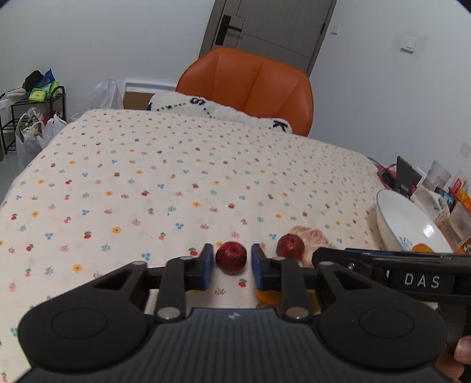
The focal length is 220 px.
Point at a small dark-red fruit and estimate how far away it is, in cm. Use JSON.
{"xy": [231, 258], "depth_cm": 15.4}
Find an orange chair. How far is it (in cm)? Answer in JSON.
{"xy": [250, 85], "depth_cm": 70.8}
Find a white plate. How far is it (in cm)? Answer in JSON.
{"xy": [406, 217], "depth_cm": 29.5}
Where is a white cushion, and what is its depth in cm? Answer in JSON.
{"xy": [221, 110], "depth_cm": 64.8}
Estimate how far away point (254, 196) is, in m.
0.248
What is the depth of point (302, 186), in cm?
29.8
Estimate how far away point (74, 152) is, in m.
0.217
